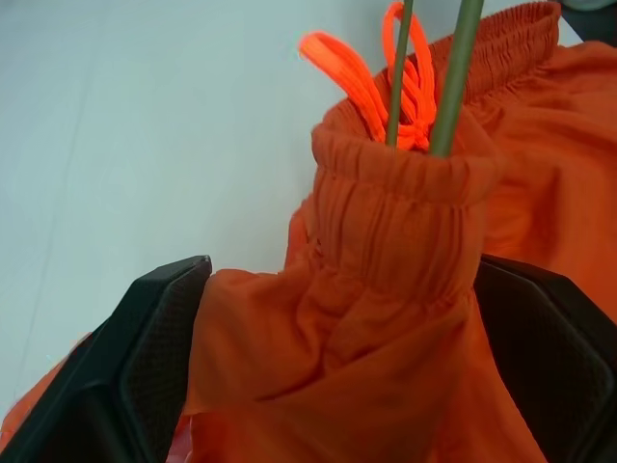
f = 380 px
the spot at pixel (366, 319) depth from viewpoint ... 0.071 m
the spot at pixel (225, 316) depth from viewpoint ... 0.081 m
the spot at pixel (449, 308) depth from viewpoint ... 0.072 m
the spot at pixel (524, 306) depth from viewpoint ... 0.074 m
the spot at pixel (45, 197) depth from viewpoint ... 0.330 m
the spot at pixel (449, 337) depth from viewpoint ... 0.072 m
